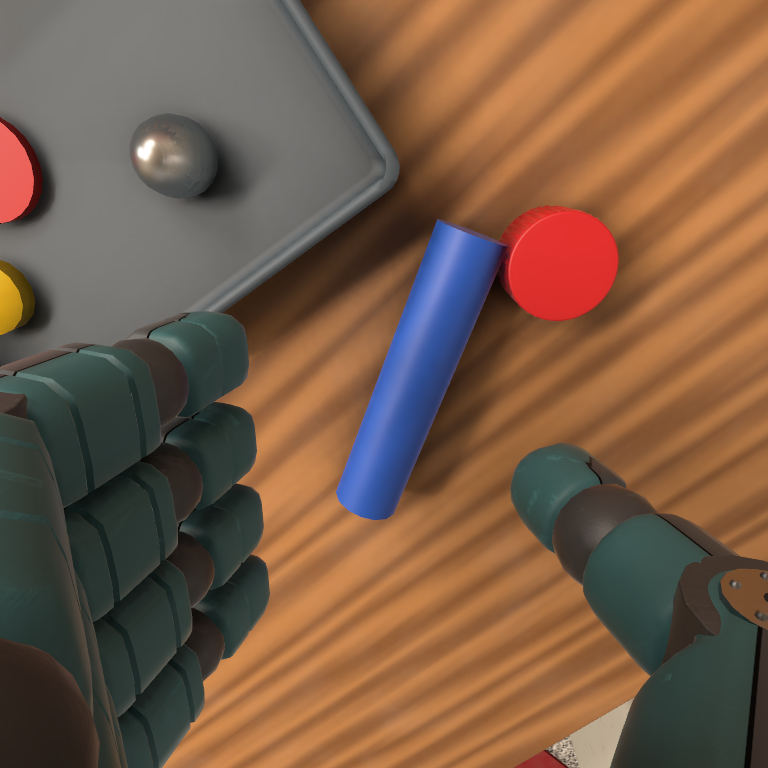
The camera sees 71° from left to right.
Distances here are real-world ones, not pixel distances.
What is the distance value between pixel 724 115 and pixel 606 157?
48 mm

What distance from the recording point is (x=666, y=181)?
0.231m

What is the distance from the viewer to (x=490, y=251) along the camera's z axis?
0.214 m

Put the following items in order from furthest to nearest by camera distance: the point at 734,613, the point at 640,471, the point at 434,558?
the point at 434,558 → the point at 640,471 → the point at 734,613

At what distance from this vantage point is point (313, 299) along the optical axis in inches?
9.97

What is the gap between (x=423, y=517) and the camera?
298mm

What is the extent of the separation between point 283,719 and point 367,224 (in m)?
0.325

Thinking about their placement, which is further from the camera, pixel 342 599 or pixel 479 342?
pixel 342 599

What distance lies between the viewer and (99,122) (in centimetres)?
22.1

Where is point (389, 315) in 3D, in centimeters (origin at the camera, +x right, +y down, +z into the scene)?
(0.3, -3.2, 25.5)

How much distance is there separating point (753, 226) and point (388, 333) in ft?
0.552

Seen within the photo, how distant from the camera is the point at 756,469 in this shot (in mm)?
282

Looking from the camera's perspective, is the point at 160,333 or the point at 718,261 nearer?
the point at 160,333

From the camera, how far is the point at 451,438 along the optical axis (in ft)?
0.916

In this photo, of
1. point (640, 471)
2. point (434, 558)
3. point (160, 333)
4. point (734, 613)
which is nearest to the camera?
point (734, 613)

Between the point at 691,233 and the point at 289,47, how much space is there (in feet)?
0.614

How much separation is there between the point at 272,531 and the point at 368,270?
15.7 cm

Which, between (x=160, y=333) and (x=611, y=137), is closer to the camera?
(x=160, y=333)

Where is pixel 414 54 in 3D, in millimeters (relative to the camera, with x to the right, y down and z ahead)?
(12, -132, 215)

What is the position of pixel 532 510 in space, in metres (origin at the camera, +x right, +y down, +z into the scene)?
(0.043, 0.036, 0.154)

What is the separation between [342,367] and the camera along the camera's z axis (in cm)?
26.6

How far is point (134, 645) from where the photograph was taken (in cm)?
12.3

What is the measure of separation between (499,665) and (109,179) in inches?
13.50
